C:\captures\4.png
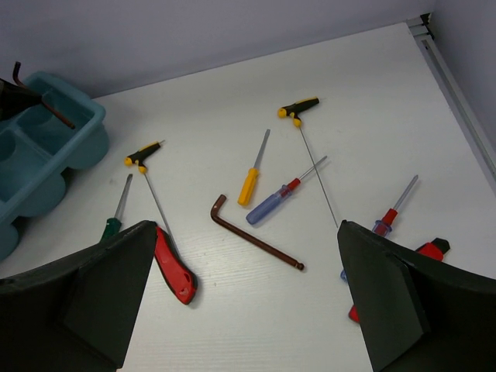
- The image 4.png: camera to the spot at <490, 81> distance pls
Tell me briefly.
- Depth: 45.9 centimetres.
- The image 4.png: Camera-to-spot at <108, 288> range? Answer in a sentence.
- It's about 10.0 centimetres away.
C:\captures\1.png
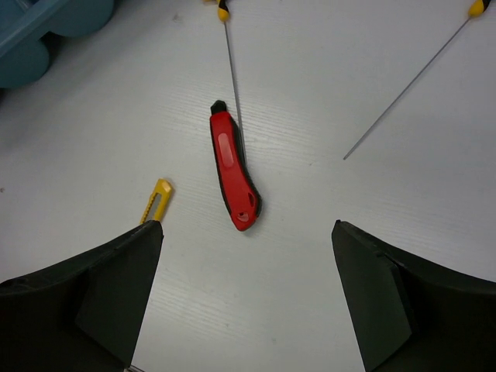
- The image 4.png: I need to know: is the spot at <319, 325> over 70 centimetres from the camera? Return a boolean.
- False
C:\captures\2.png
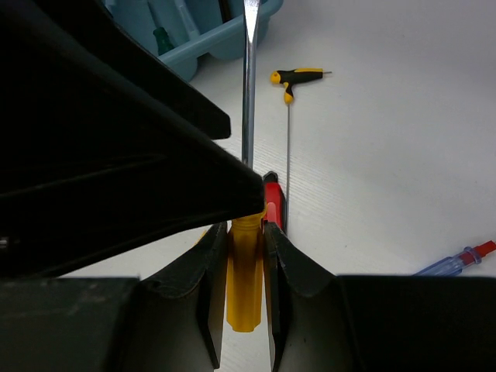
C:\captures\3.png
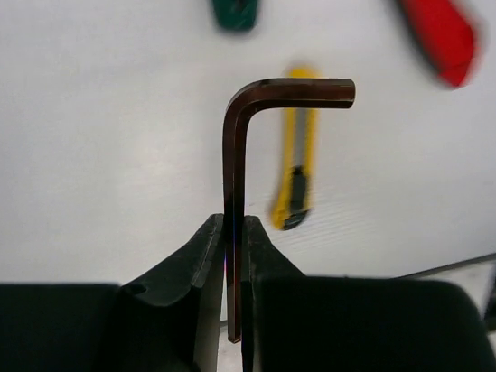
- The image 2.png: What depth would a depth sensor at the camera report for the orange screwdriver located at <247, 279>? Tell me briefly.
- Estimated at 14.0 centimetres.
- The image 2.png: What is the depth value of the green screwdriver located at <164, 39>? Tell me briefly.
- Roughly 51.4 centimetres.
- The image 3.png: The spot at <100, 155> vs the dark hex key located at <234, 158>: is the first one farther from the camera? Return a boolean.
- True
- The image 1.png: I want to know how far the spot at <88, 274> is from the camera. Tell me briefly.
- Approximately 8.3 centimetres.
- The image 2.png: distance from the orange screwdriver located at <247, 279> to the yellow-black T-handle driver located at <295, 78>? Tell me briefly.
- 37.4 centimetres or so.
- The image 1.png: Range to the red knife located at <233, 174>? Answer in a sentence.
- It's roughly 33.8 centimetres from the lens.
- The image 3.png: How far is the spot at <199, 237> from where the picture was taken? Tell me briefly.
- Maybe 11.5 centimetres.
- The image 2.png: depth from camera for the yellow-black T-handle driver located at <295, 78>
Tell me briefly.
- Roughly 44.8 centimetres.
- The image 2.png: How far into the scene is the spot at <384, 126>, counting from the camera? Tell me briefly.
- Depth: 40.5 centimetres.
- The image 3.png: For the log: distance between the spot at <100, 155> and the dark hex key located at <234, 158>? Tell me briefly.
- Approximately 14.1 centimetres.
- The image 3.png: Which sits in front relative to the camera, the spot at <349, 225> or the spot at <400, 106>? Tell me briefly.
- The spot at <400, 106>.
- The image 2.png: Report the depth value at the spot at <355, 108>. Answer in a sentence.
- The camera is 42.3 centimetres from the spot at <355, 108>.
